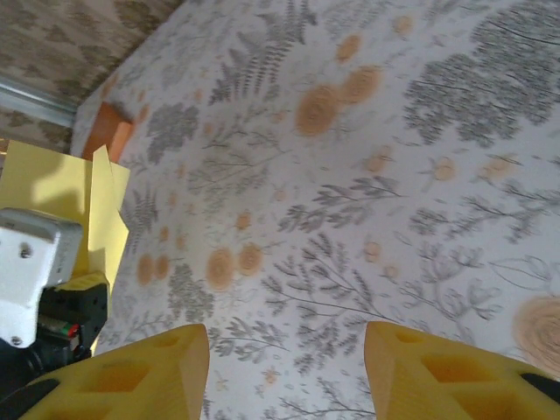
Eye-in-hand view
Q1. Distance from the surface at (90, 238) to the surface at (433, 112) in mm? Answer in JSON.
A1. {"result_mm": 273}

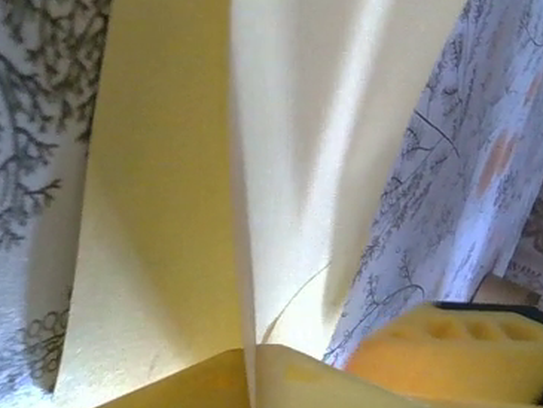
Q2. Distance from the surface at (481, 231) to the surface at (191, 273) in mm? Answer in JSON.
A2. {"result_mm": 304}

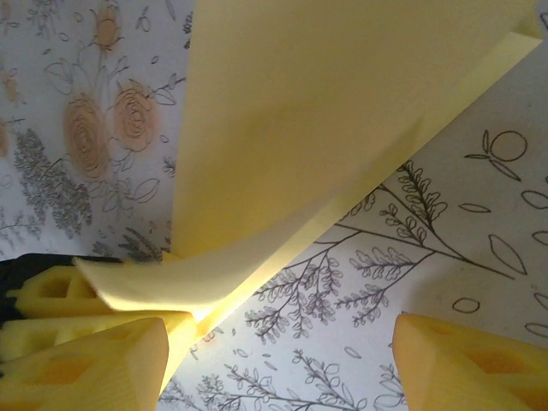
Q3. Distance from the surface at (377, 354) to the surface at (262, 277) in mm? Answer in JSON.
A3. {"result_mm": 45}

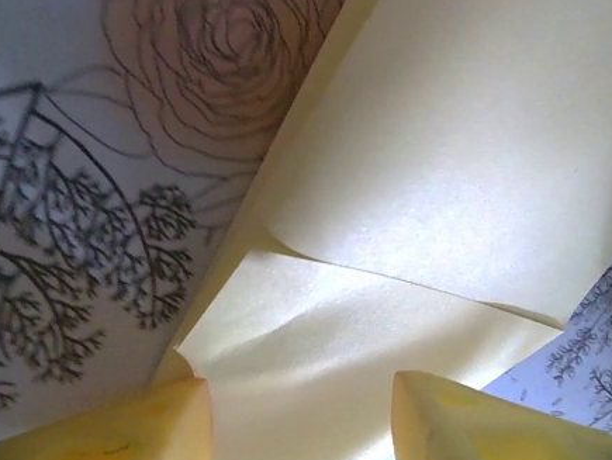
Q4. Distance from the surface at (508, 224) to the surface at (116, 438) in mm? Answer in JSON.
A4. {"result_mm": 82}

